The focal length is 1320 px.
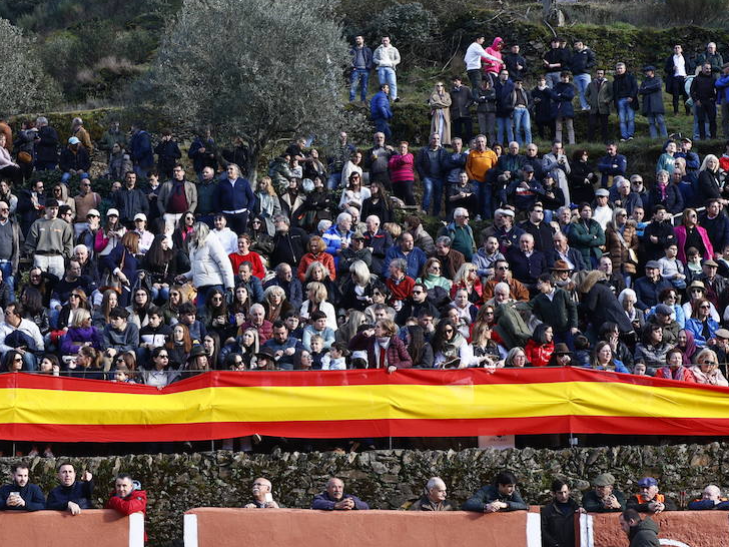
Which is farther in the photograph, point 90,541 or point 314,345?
point 314,345

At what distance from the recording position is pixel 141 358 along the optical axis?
1619cm

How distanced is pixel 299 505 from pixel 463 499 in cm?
177

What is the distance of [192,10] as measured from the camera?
27.9 meters

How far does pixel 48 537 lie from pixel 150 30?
28.6 meters

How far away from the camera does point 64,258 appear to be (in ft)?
63.1

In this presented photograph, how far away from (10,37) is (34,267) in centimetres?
1038

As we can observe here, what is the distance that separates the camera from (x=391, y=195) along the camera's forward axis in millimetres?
22575

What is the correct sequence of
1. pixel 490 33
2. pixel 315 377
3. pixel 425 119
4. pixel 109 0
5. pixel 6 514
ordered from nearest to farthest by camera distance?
pixel 6 514, pixel 315 377, pixel 425 119, pixel 490 33, pixel 109 0

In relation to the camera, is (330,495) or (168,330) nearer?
(330,495)

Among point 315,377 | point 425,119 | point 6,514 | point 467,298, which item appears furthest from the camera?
point 425,119

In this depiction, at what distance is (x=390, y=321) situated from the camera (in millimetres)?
16562

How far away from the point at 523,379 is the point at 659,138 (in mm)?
12487

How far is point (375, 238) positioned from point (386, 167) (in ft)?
10.4

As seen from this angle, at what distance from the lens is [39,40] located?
39.6 metres

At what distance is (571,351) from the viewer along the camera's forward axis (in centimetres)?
1700

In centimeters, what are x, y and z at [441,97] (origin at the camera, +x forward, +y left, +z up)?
(2599, -149, 343)

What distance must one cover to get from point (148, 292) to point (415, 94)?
1569 centimetres

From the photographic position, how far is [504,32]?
3498 cm

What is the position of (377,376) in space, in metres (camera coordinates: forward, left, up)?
(15.08, -0.14, -1.16)

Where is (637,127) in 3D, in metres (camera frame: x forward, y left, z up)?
(29.13, -5.89, 3.16)

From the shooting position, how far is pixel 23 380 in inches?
583

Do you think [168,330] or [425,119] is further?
[425,119]
